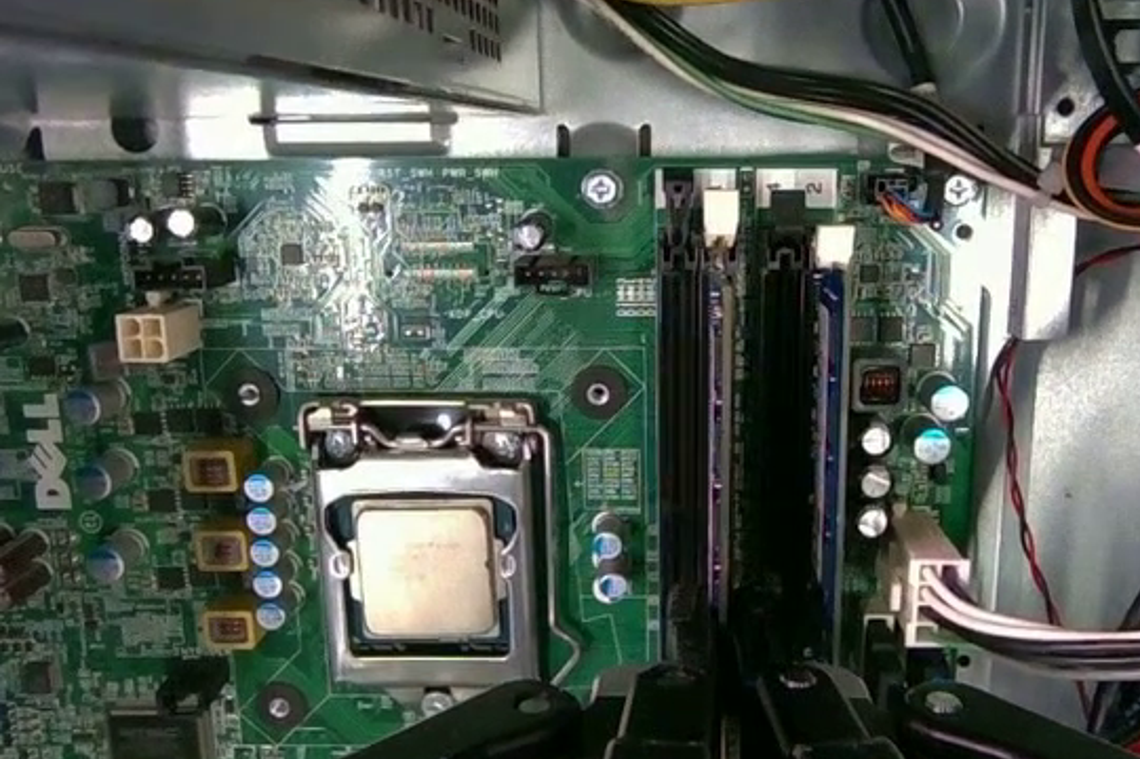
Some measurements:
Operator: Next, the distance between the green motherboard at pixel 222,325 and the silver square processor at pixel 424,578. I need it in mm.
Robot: 70 mm or so.
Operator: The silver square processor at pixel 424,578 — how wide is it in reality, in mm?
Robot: Approximately 31 mm.
